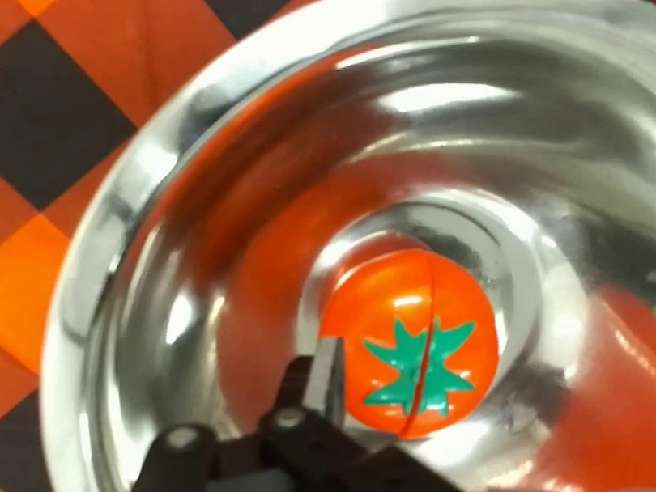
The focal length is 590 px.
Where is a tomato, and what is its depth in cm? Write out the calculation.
Position in the image: (393, 312)
Edges: (385, 255), (442, 428)
Apparent size = sqrt((442 - 385)**2 + (428 - 255)**2) = 182 px
Actual size ~ 5.7 cm
Distance = focal length * actual size / apparent size = 590 * 5.7 / 182 = 18.5 cm
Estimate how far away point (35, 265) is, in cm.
19.0
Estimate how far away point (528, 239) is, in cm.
19.9
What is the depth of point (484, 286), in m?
0.20
